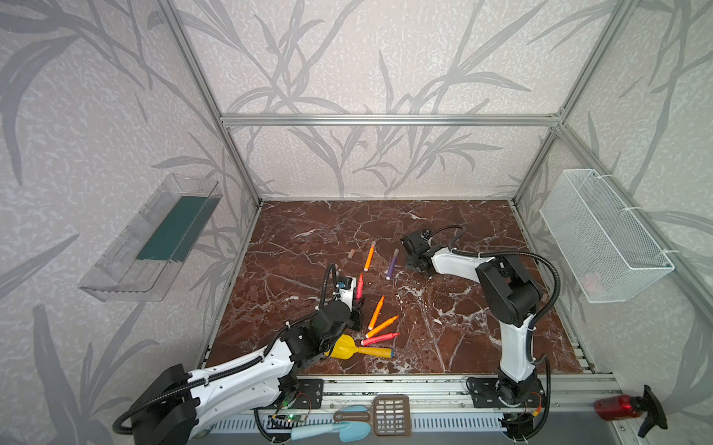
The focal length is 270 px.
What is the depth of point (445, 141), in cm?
106.2
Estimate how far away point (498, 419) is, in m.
0.721
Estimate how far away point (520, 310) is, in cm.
53.0
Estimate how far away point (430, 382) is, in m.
0.785
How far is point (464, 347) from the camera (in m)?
0.841
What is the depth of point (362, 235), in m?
1.113
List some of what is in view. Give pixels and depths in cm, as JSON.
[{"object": "white wire basket", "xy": [603, 263], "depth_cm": 78.5}, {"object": "aluminium front rail", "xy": [593, 405], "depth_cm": 73.9}, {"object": "small circuit board", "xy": [293, 417], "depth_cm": 71.8}]
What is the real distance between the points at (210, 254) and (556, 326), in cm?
117.6
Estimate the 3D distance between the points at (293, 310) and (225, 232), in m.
0.410
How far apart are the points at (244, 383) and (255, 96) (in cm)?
84.6
